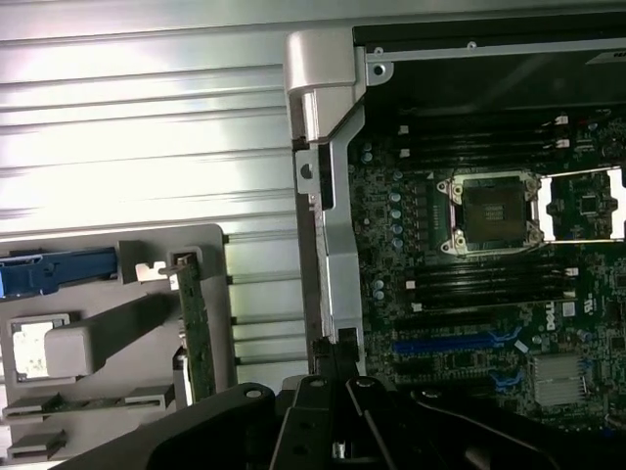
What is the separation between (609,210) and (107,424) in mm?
493

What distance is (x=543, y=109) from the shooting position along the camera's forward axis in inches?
13.66

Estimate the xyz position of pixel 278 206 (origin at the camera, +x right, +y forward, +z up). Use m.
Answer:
(-0.032, 0.369, 0.032)

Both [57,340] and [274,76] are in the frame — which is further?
[274,76]

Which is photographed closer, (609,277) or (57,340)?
(57,340)

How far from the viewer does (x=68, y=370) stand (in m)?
0.225

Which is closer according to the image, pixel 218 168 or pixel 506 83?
pixel 506 83

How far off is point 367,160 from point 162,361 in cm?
27.0

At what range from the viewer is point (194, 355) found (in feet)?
0.979

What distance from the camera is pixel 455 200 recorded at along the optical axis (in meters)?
0.351

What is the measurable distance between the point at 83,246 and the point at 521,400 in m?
0.439

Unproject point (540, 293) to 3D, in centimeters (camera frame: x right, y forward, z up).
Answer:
(21.1, 35.2, -4.9)

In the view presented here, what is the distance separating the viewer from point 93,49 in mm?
361

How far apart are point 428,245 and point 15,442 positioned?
436mm

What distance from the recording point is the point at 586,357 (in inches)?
14.17

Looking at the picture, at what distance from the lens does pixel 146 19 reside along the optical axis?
0.359 m

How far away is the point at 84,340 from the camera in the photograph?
0.225 metres

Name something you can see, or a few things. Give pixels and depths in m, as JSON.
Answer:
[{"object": "thin green-edged card", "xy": [197, 338], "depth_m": 0.310}]
